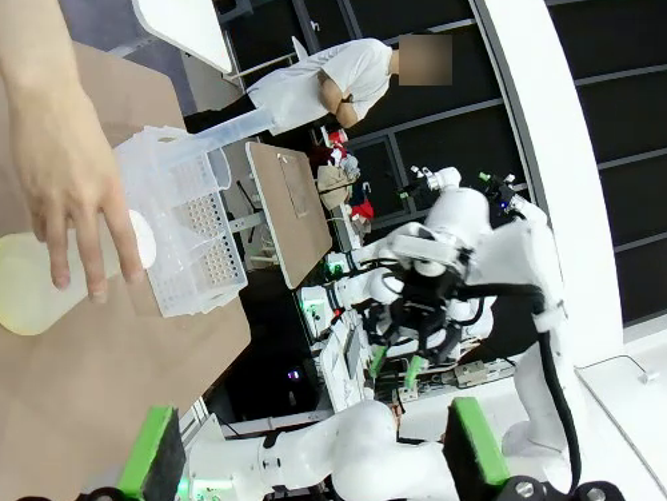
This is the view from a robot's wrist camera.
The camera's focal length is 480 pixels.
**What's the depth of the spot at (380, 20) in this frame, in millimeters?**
4477 millimeters

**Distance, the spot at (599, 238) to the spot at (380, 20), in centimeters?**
300.1 centimeters

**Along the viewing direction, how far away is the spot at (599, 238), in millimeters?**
4144 millimeters

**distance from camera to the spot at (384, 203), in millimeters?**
4731 millimeters

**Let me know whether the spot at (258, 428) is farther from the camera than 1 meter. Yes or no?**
yes

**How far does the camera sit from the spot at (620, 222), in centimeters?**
411.3 centimeters

